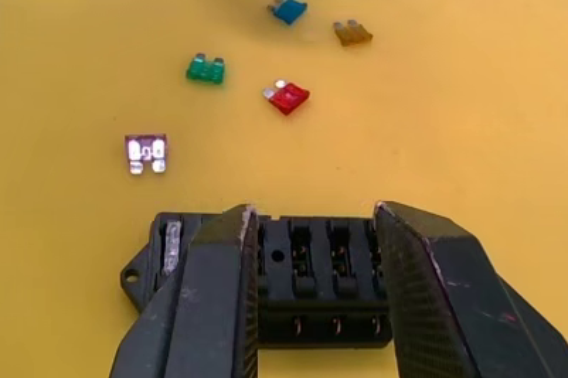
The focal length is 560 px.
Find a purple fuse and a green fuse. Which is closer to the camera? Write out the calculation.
Purple fuse: pixel (143, 147), depth ~ 24.1 cm
Green fuse: pixel (203, 70), depth ~ 27.2 cm
Depths: 24.1 < 27.2
Answer: purple fuse
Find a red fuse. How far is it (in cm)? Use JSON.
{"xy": [285, 96], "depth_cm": 27.1}
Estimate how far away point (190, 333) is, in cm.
6.5
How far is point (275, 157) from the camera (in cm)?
25.3
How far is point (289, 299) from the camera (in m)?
0.186
